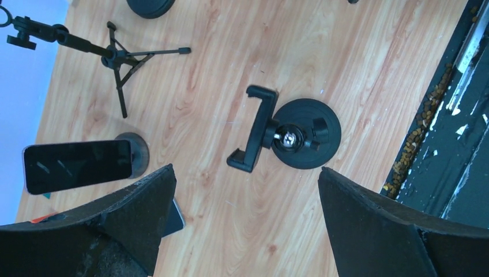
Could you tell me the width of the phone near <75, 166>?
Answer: 6.8 centimeters.
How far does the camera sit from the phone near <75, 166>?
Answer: 37.7 centimeters.
